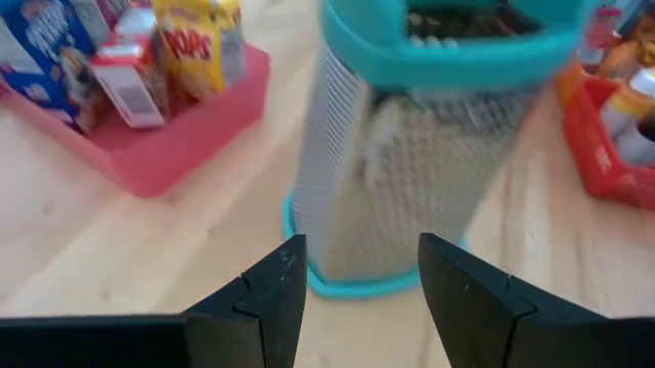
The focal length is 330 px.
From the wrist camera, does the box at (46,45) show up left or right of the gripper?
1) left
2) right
1)

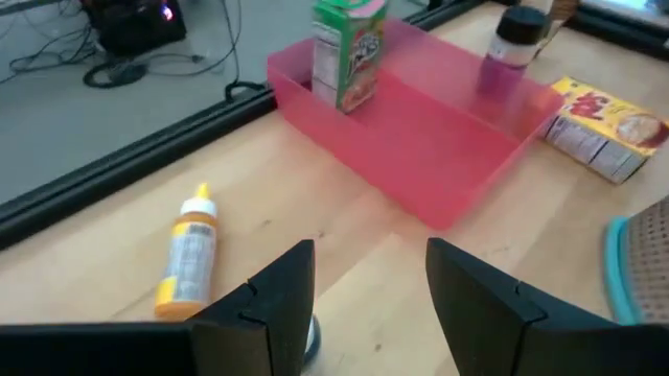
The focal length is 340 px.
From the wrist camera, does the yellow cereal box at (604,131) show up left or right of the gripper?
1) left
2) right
2)

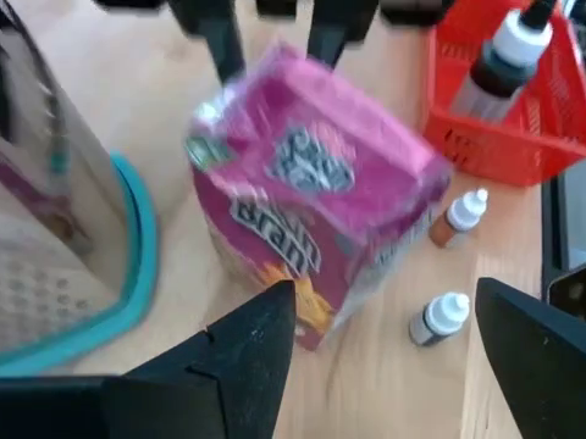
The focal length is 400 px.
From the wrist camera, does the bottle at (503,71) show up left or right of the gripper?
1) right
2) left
1)

